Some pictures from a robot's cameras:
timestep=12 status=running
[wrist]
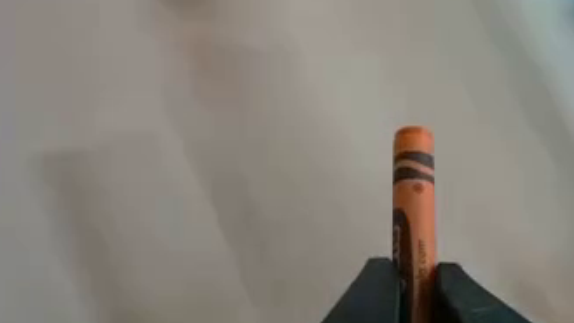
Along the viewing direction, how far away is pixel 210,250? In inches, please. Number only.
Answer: 6.8
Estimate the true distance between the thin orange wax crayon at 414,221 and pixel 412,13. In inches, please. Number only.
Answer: 4.9
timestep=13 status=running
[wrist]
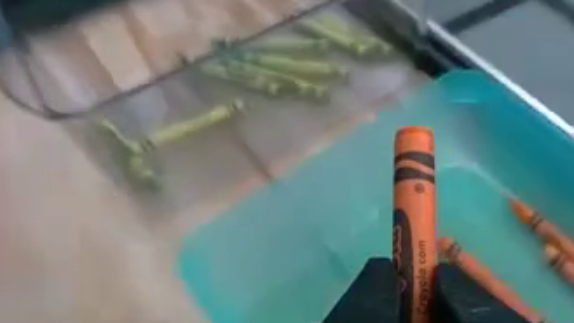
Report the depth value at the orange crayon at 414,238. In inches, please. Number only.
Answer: 4.1
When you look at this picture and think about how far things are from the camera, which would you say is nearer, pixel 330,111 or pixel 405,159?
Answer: pixel 405,159
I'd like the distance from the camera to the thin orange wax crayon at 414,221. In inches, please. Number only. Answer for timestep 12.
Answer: 4.2
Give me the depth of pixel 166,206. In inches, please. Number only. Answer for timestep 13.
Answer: 14.2
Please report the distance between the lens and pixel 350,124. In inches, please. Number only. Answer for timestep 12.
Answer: 7.6
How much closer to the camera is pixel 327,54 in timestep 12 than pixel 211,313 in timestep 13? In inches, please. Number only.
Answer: 2.3
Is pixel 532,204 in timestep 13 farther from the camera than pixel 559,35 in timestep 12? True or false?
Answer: true
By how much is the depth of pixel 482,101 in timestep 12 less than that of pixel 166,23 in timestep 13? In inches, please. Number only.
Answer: 11.1
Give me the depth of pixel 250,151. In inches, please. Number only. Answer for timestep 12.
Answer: 7.2
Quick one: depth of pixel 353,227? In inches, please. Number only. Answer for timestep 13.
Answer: 12.7
